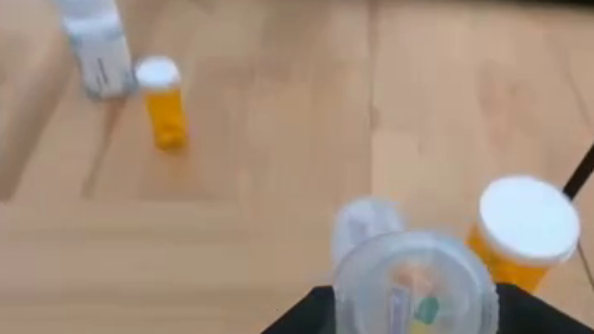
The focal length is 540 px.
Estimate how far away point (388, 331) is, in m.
0.100
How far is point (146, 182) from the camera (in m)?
0.361
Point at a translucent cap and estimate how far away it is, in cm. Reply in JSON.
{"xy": [414, 285], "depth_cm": 10.2}
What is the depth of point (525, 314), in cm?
8.9
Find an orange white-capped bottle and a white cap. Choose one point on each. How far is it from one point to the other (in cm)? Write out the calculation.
Orange white-capped bottle: pixel (156, 70), depth: about 33.7 cm
White cap: pixel (528, 214), depth: about 23.3 cm
Offset across the image: about 22.2 cm
Depth offset = 33.7 - 23.3 = 10.4 cm
Total distance = sqrt(offset across the image^2 + depth offset^2) = sqrt(22.2^2 + 10.4^2) = 24.5 cm
